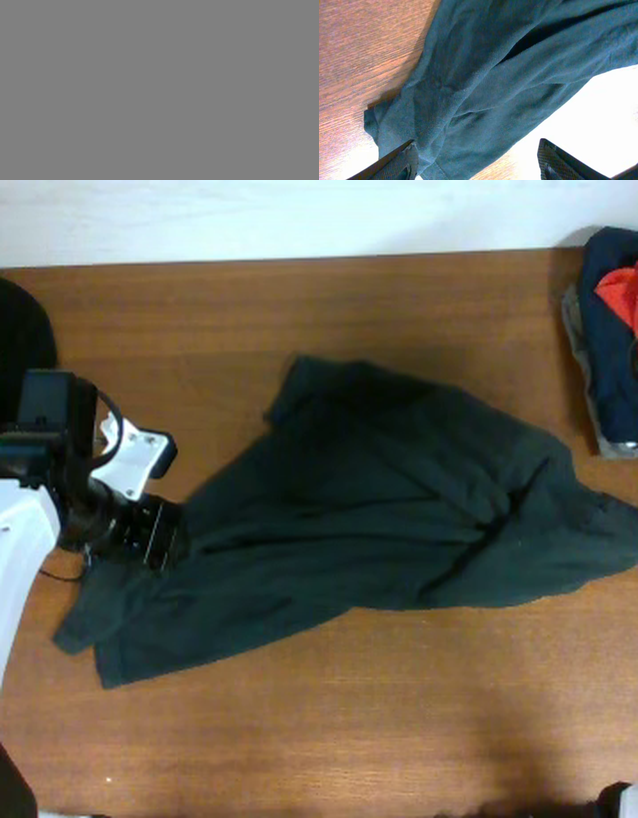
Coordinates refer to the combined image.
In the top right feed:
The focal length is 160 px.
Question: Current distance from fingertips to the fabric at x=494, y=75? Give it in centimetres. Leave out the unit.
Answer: 11.2

